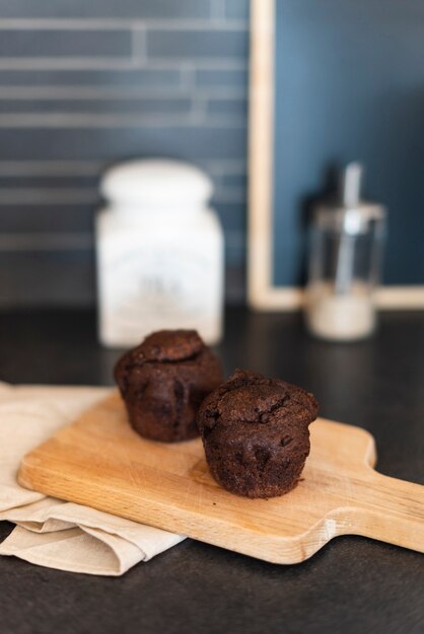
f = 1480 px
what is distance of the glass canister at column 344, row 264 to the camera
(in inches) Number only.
52.5
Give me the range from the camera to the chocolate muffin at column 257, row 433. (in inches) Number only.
39.0
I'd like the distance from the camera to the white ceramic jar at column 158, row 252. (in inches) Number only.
50.0
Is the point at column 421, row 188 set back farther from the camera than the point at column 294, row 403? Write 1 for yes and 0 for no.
1
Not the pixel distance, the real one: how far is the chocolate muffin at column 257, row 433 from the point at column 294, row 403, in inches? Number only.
1.5
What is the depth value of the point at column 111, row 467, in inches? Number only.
40.8
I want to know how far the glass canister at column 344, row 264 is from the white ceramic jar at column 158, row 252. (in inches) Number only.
6.9
